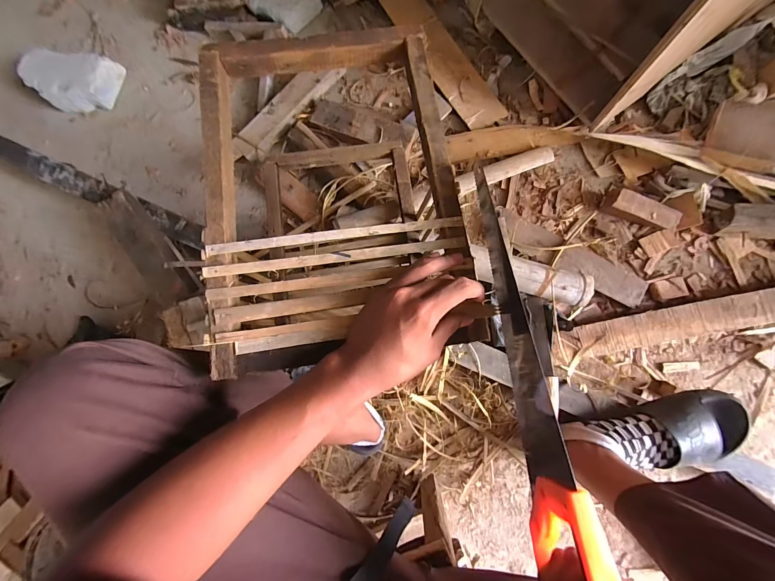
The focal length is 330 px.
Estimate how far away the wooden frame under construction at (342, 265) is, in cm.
35.9
